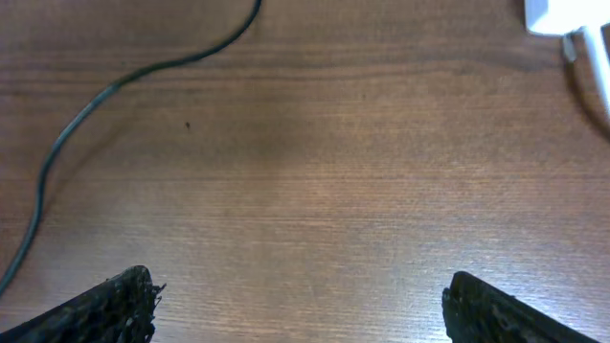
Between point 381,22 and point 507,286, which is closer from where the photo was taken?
point 507,286

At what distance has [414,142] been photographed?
215mm

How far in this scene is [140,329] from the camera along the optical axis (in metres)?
0.088

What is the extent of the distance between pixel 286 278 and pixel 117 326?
0.478 ft

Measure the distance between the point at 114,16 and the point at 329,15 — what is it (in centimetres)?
17.6

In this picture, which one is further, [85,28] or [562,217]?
[85,28]

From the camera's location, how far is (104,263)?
231mm

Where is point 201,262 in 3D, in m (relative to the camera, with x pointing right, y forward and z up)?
(-0.075, 0.223, -0.066)

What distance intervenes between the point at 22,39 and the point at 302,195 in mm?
271

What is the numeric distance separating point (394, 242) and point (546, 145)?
0.120 m

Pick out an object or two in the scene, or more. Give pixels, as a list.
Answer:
- charger cable (97, 100)

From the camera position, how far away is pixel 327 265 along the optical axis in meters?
0.213

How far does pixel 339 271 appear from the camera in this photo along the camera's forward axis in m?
0.212

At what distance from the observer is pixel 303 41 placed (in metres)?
0.231

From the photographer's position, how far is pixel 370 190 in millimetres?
215

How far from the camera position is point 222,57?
23.6cm

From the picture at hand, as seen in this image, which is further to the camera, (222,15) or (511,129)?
(222,15)

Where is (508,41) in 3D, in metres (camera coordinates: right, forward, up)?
(0.142, 0.215, 0.090)
